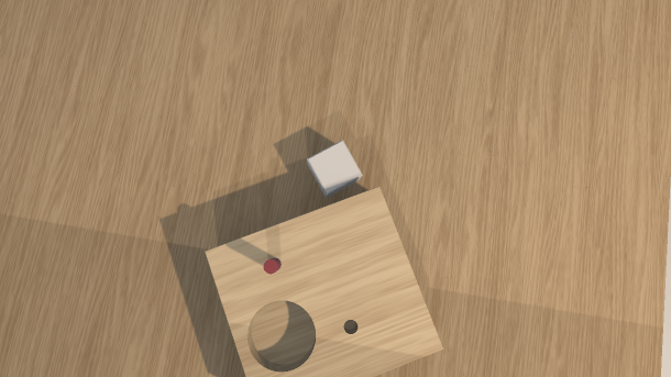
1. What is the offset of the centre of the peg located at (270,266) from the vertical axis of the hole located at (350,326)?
77 mm.
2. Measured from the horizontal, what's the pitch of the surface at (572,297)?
0 degrees.
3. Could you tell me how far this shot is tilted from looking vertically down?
6 degrees.
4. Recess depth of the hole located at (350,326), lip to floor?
21 mm.
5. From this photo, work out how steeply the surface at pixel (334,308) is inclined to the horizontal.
0 degrees.
